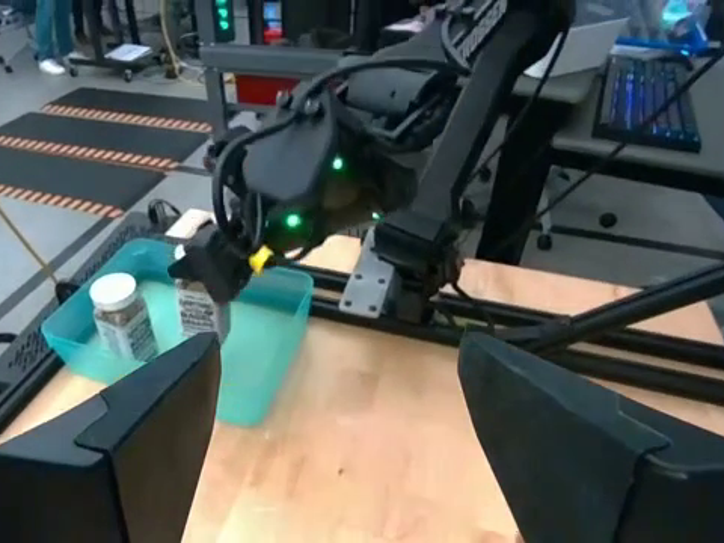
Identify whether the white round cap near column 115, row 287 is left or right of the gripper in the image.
Left.

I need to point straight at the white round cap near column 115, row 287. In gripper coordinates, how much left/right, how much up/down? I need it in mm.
191 millimetres to the left and 125 millimetres down.

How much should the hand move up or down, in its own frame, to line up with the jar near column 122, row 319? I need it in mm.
155 millimetres down.

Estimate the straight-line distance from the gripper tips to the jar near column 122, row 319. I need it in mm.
Approximately 429 millimetres.

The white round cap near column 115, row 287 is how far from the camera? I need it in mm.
Approximately 497 millimetres.

